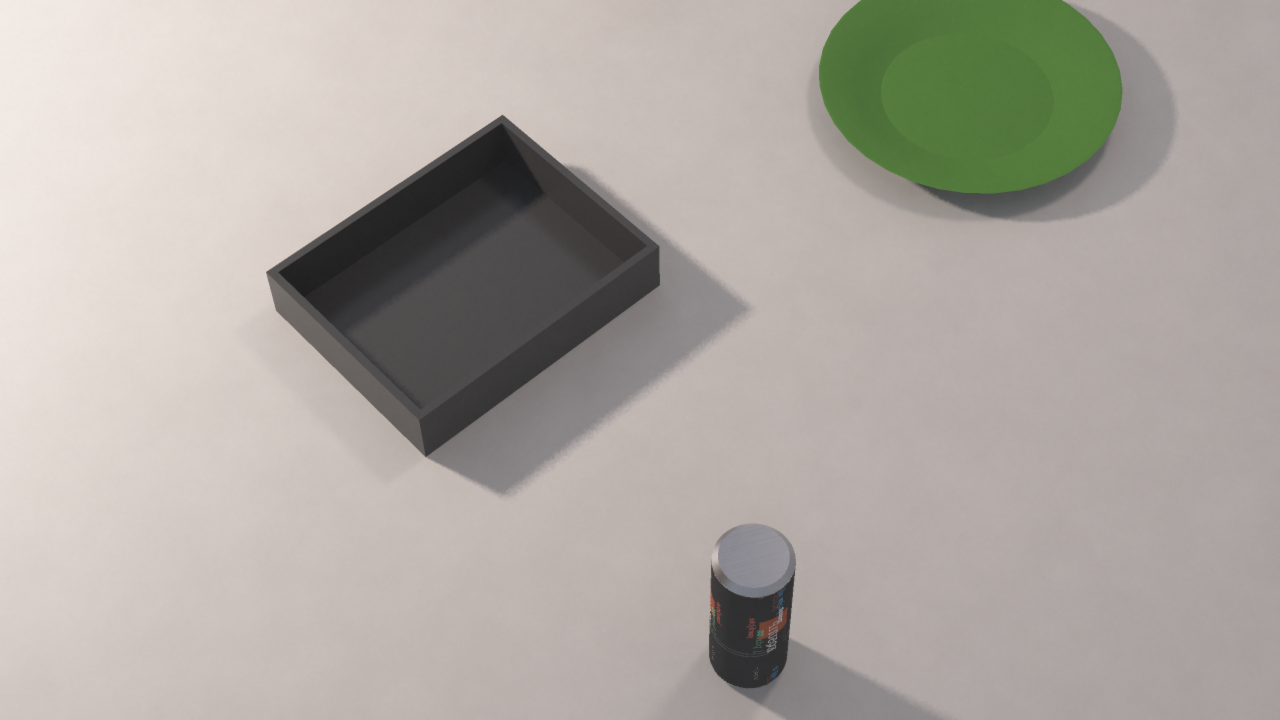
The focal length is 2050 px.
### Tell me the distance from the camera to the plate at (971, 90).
about 1.69 m

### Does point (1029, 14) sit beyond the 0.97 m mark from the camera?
yep

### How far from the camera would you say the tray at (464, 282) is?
about 1.58 m

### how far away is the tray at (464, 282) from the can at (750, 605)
about 0.42 m

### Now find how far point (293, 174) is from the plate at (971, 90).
about 0.56 m

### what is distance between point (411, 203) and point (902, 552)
about 0.47 m

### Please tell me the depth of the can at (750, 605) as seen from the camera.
about 1.28 m

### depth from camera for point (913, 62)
about 1.71 m

